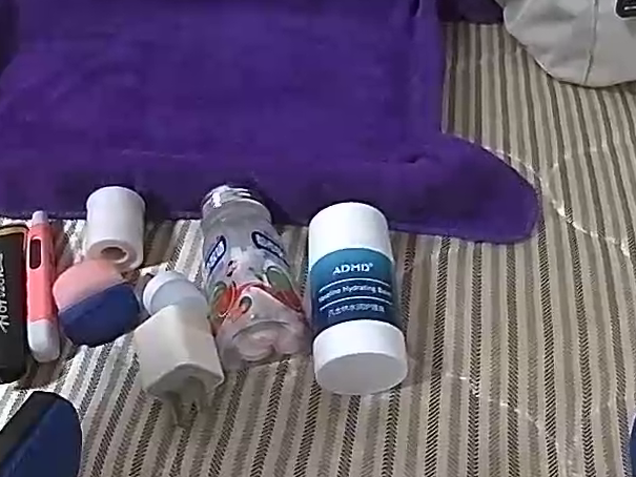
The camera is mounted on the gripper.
Query: Could you estimate how far the small white bottle seen at (352,311) is from the camera? In inches, please. Format: JSON
Result: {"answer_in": 9.4}
Query: What is the longest dimension of the small white bottle seen at (352,311)? In inches, please. Format: JSON
Result: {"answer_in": 3.1}
Query: Tell me if the small white bottle seen at (352,311) would slide into a 0.81 inches opening without touching the sides. Format: JSON
Result: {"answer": false}
